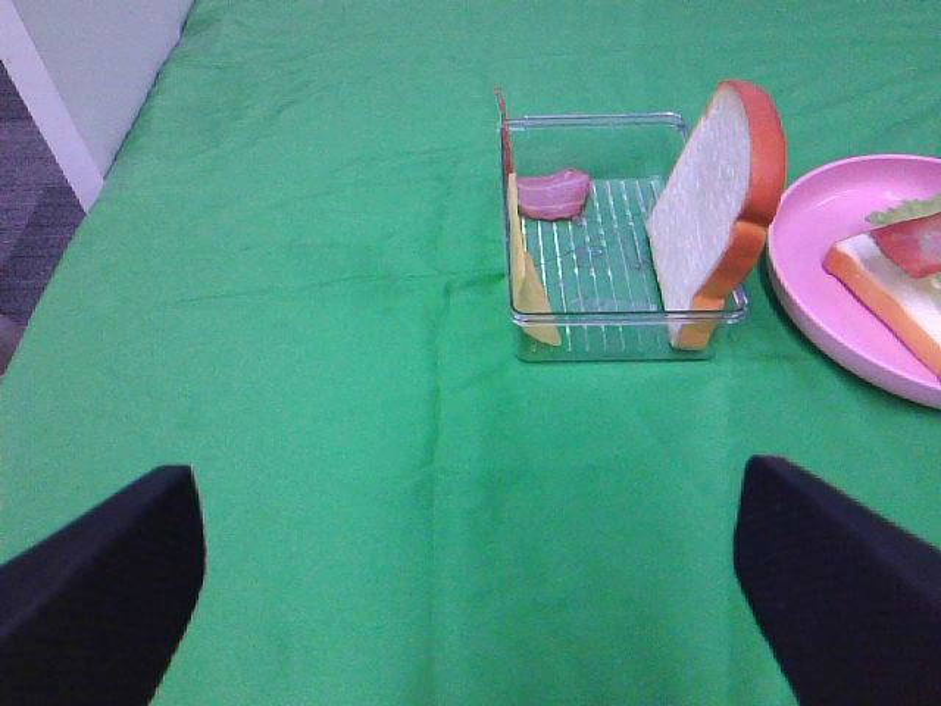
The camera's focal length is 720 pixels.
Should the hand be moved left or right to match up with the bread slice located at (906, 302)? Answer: right
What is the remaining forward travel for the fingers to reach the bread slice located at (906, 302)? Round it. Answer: 30 centimetres
